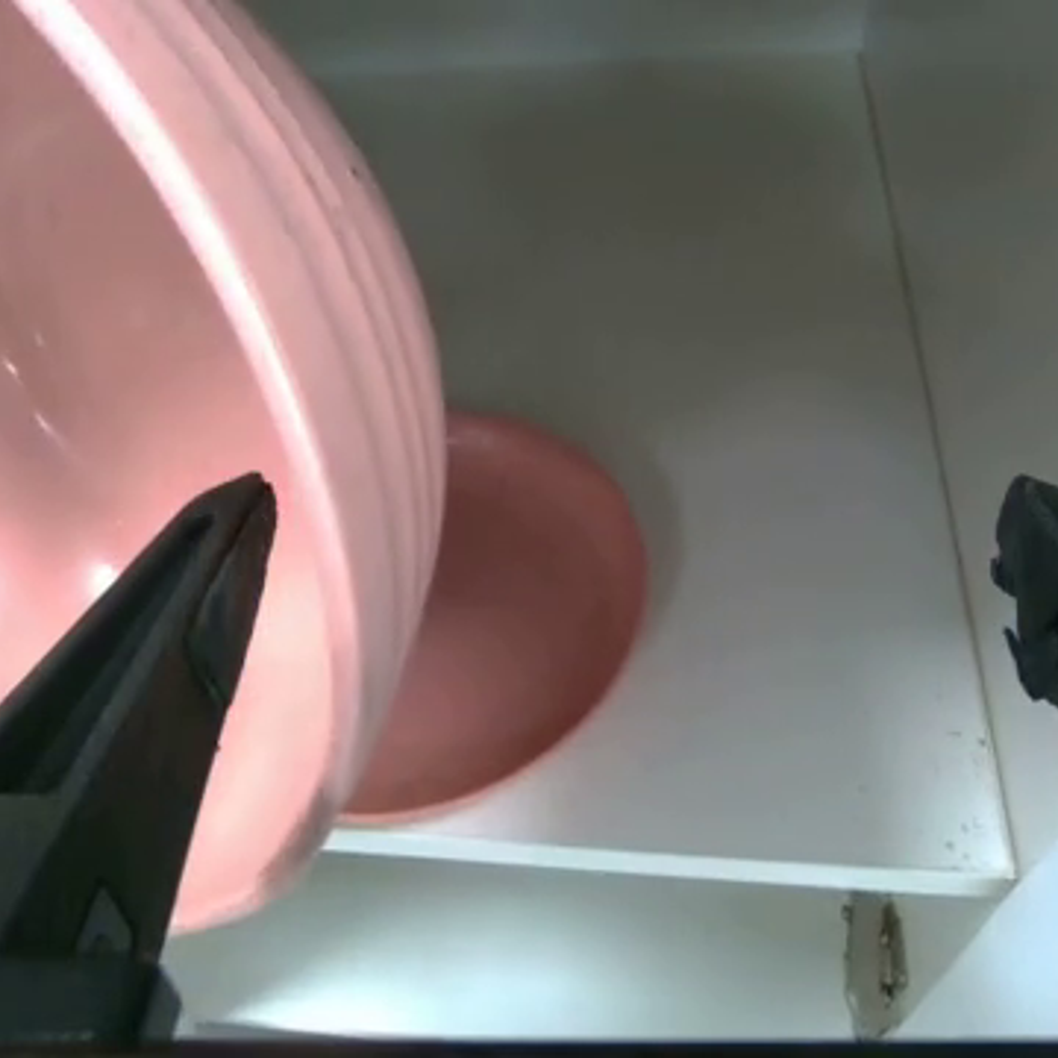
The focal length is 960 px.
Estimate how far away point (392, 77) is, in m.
0.533
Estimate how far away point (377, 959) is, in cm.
52.3
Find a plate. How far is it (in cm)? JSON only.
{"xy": [524, 589], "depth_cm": 30.5}
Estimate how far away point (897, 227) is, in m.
0.409
